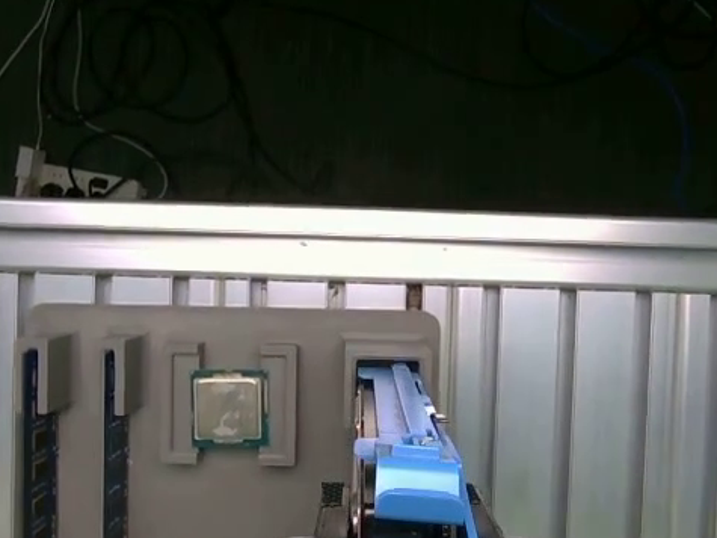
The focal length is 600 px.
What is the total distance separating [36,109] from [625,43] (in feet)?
3.710

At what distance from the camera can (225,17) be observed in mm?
1137

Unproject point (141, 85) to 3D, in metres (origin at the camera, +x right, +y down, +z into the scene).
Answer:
(-0.413, -0.348, 1.143)

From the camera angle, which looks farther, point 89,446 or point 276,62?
point 276,62

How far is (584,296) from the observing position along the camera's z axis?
0.306 meters

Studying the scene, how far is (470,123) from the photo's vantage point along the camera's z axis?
44.59 inches

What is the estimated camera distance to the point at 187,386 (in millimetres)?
289

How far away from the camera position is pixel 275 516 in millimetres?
298

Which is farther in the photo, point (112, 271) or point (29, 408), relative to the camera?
point (112, 271)

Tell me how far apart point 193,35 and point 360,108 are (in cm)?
34.4

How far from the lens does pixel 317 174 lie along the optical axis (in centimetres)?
113.5

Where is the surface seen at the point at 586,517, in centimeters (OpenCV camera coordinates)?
(11.9, 13.0, 30.6)

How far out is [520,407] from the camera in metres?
0.306

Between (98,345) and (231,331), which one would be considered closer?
(98,345)

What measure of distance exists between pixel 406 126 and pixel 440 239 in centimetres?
86.6

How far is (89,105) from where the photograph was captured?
1145 millimetres

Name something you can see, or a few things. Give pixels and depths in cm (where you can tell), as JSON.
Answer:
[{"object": "grey holder tray", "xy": [85, 330], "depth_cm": 29.8}, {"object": "disk", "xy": [399, 414]}, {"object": "processor chip", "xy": [230, 408], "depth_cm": 28.6}]

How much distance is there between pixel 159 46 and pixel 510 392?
1.070 meters
